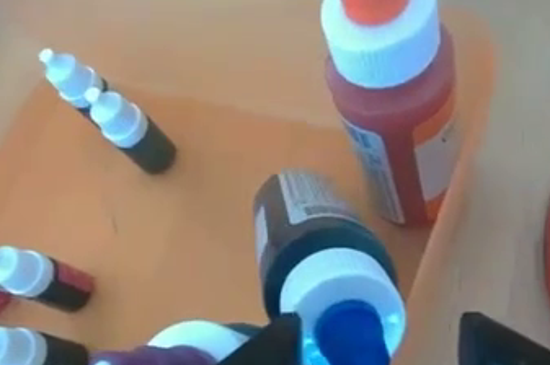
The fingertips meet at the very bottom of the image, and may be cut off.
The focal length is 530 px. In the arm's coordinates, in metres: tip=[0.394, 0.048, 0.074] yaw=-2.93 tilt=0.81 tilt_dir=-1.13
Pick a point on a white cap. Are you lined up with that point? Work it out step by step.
White cap: at (382, 54)
Going straight down, the gripper lands at: (382, 347)
Offset right in the picture ≈ 0.005 m
Offset up in the picture ≈ 0.064 m
Picture right, in the arm's axes = (cos(yaw), sin(yaw)) = (cos(-2.93), sin(-2.93)) = (-0.978, -0.210)
Picture up, in the arm's axes = (-sin(yaw), cos(yaw)) = (0.210, -0.978)
Move = offset right × picture right + offset up × picture up = 0.005 × (-0.978, -0.210) + 0.064 × (0.210, -0.978) = (0.009, -0.064) m
New position = tip + move = (0.394, 0.048) + (0.009, -0.064) = (0.403, -0.016) m
Distance to move = √(0.009² + (-0.064)²) = 0.065 m
Lined up (within 0.02 m)? 0.065 ≥ 0.02, so no
